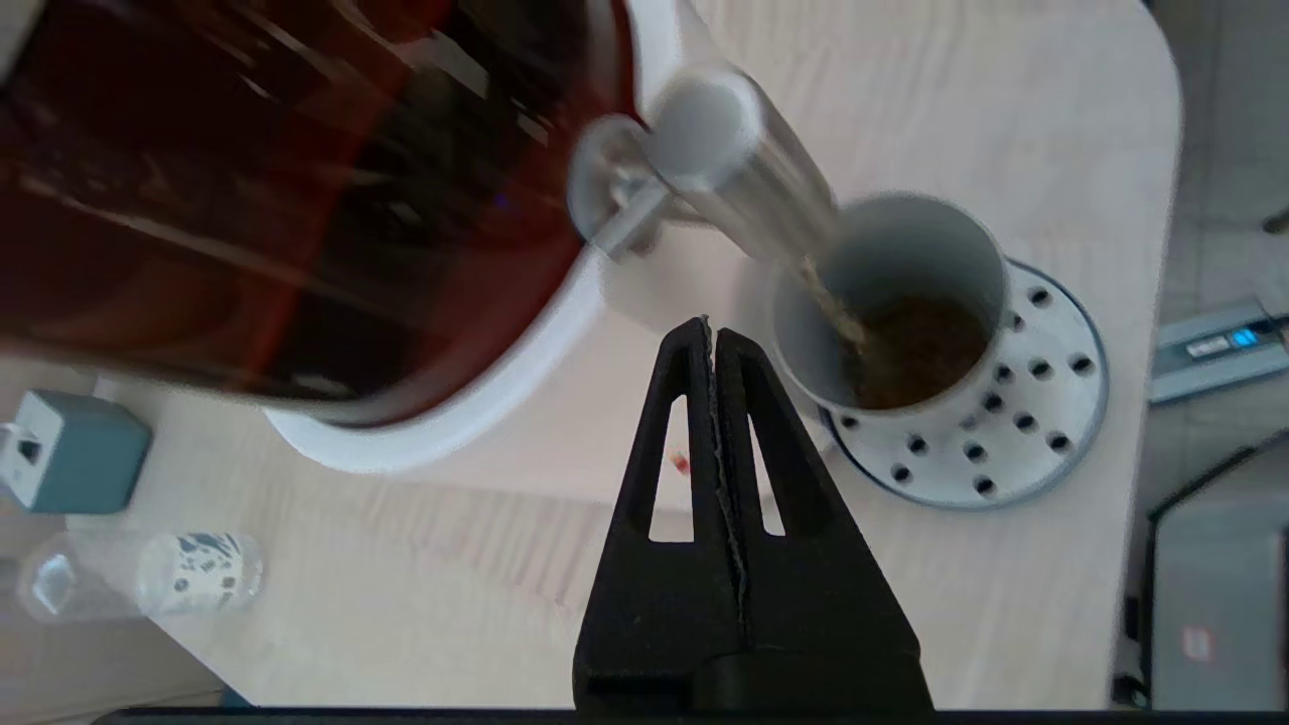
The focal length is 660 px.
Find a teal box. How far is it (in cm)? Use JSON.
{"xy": [70, 453], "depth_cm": 74.5}
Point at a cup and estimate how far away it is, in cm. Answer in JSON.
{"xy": [905, 253], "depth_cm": 24.4}
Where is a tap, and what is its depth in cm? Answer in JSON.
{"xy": [726, 180], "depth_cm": 13.1}
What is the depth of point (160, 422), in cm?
79.7
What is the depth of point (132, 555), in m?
0.539
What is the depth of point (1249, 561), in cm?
63.1
